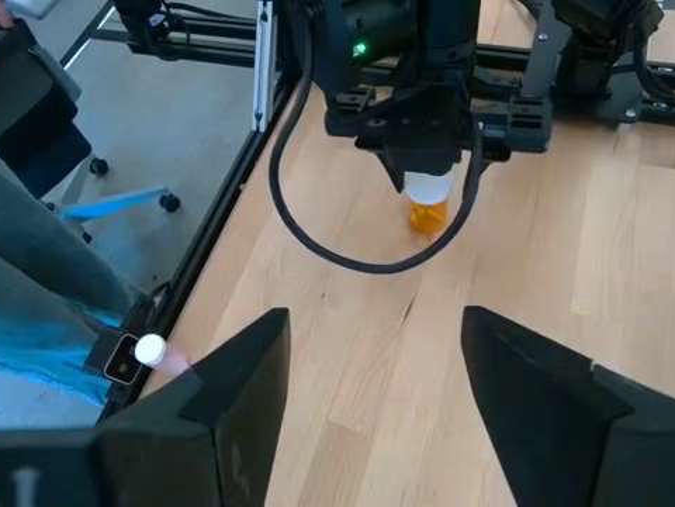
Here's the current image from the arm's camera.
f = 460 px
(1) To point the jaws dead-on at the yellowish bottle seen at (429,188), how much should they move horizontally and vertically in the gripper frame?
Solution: Right by 70 millimeters and down by 44 millimeters
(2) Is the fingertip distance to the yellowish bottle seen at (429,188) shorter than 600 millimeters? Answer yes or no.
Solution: Yes
